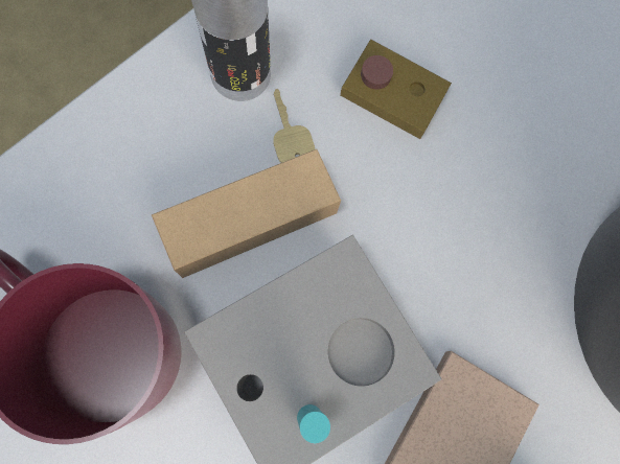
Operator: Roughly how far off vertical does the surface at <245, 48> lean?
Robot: 0°
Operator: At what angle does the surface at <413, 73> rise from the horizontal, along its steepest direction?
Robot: 0°
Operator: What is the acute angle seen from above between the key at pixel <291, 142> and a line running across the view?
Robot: 73°
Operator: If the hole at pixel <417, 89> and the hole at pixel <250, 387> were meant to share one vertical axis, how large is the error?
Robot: 9.0 inches
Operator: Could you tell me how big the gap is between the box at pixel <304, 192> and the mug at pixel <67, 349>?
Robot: 0.8 inches
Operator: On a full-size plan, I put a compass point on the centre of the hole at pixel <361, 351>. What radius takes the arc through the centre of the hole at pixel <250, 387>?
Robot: 2.5 inches
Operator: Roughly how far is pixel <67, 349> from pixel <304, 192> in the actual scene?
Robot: 6.9 inches
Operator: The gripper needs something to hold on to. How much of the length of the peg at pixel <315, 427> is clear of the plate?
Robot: 2.3 inches
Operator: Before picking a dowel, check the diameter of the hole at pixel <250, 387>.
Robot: 0.6 inches
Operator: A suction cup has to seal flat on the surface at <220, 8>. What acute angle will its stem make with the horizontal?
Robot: 17°
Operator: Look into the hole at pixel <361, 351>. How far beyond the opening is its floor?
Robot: 0.3 inches
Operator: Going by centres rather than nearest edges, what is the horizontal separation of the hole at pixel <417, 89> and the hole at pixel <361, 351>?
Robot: 7.4 inches
